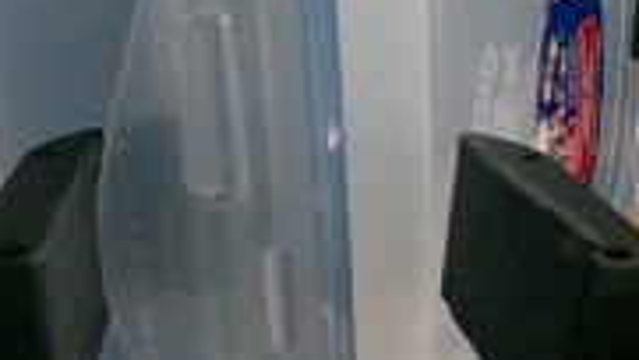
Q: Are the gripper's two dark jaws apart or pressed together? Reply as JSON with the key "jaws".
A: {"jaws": "apart"}
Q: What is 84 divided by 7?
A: 12
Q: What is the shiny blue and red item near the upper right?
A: A packet with printed wrapping
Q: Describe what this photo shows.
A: This is a close view between two dark gripper jaws, one on each side. Between them is a piece of clear, curved plastic with slot-like shapes in it, next to a pale upright strip. A colourful packet can be seen at the upper right.
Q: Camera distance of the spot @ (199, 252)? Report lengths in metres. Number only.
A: 0.104
